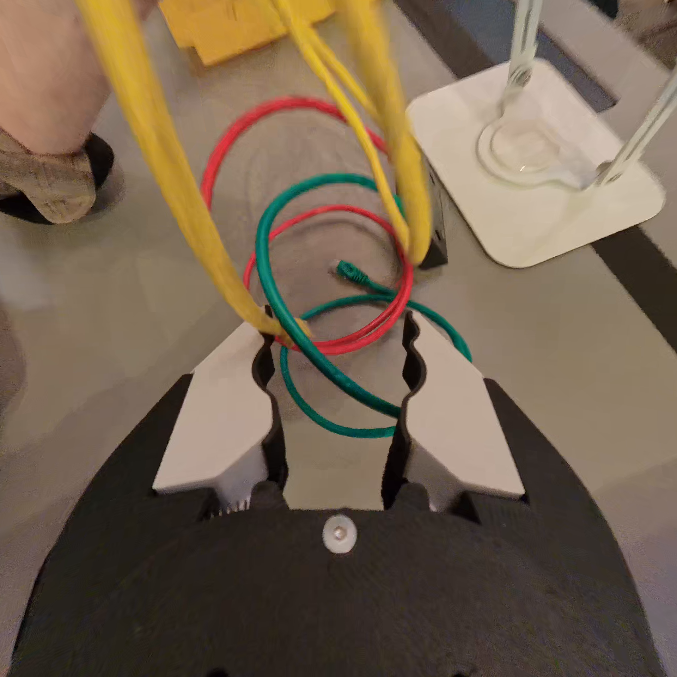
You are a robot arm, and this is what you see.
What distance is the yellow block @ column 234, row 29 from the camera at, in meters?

0.340 m

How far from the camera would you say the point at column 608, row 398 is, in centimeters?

21.9 cm

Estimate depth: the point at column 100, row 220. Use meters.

0.317 m

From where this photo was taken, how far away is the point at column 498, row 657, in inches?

1.5 in

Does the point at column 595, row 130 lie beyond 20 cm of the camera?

yes

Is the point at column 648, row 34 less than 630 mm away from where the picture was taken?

no

